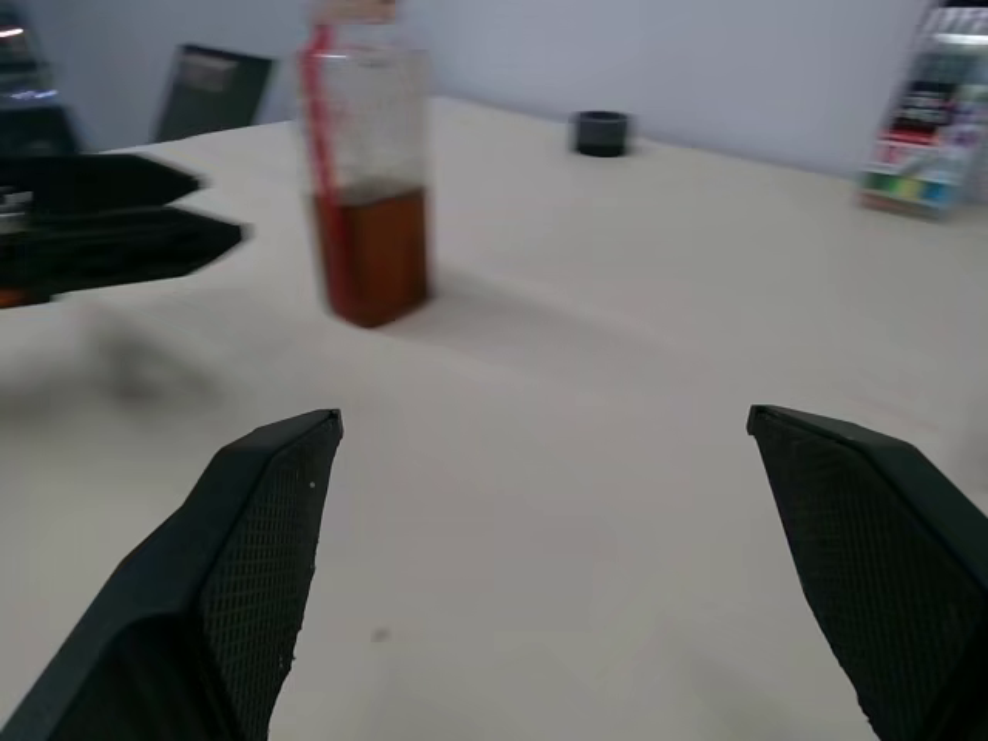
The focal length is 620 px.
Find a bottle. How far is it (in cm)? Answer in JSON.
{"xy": [365, 91], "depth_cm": 27.3}
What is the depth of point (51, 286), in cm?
23.0
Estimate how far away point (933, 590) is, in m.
0.062
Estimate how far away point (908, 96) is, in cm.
47.2
